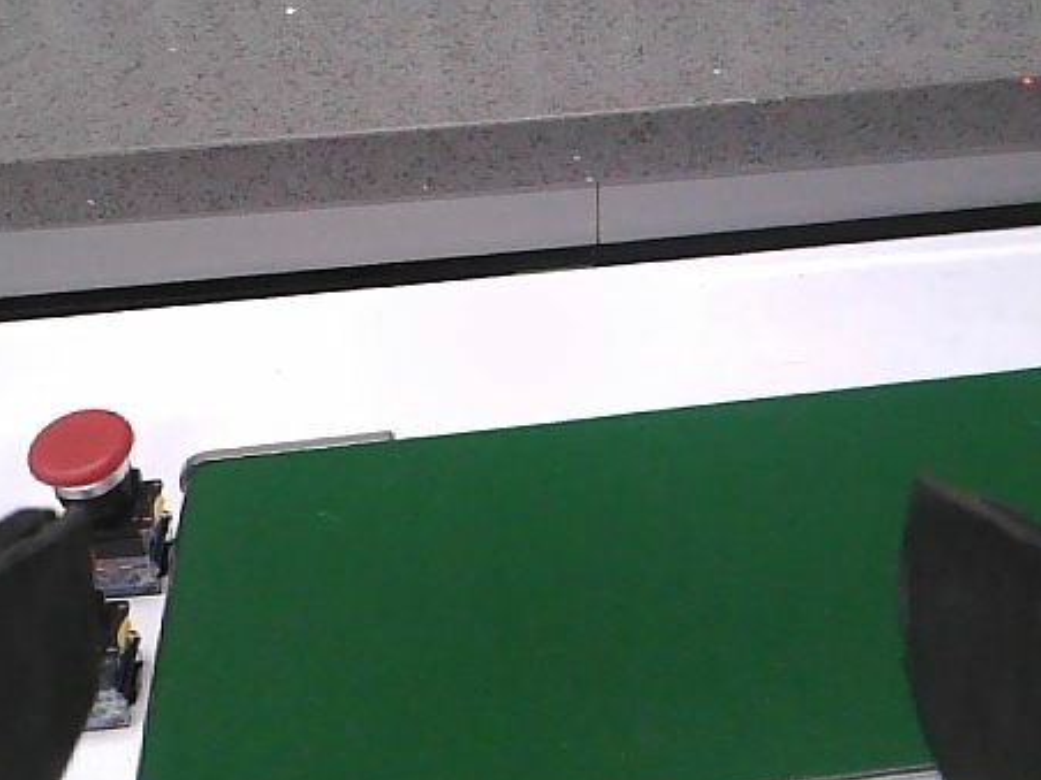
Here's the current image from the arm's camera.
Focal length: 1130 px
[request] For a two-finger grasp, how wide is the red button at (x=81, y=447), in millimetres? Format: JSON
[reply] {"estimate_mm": 37}
